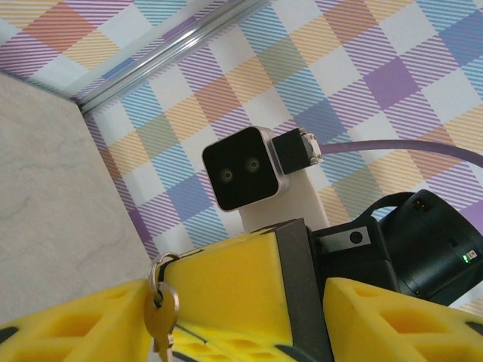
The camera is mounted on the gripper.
Where does the key located at (163,333) sit laterally compared with the fingertips? Looks like 21 millimetres to the left.
Let me know the depth of the key located at (163,333). Close to 81 millimetres.
